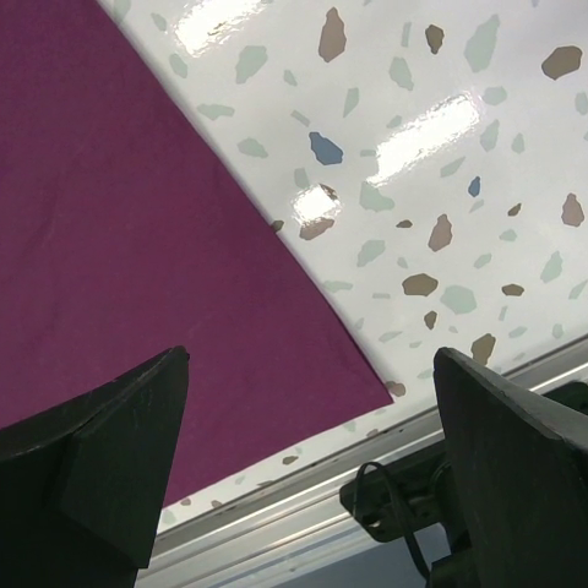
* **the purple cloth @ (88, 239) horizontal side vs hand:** left
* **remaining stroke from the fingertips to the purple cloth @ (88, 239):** 12 cm
